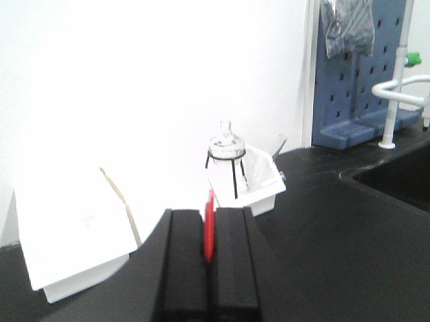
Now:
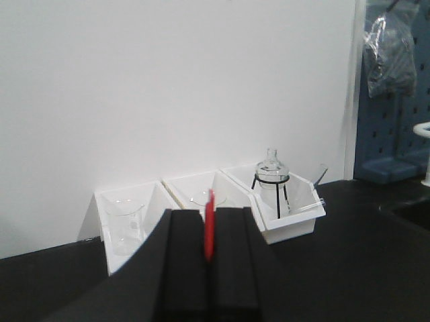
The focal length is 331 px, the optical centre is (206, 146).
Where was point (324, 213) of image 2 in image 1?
[284, 188]
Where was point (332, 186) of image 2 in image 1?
[290, 155]
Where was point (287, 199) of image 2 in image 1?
[244, 175]
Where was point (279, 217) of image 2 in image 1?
[236, 197]
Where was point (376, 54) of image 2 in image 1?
[334, 9]
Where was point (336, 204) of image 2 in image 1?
[295, 175]
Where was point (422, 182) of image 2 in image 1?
[379, 144]
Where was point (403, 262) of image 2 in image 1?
[368, 235]
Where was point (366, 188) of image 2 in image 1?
[325, 155]
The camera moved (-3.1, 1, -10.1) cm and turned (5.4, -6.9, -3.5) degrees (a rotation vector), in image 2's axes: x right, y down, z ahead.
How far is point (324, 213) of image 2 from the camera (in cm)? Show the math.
Same point in image 1: (284, 188)
Lens distortion: small
With the camera's turn undone = (284, 188) rotated by (-5.4, 6.9, 3.5) degrees = (325, 229)
Disparity in y = 229 - 213 = 16 px
Pixels from centre = 229 - 146 = 83 px
Depth = (focal length × move down - pixels from centre × move ahead) / disparity = (331 × 1 - 83 × (-10.1)) / 16 = (331 - (-838.3)) / 16 = 1169.3 / 16 = 73.1 cm
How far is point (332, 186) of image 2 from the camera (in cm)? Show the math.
Same point in image 1: (290, 155)
Lens distortion: small
With the camera's turn undone = (290, 155) rotated by (-5.4, 6.9, 3.5) degrees = (333, 194)
Disparity in y = 194 - 186 = 8 px, too small to triangulate
Estimated depth ≈ 101.9 cm
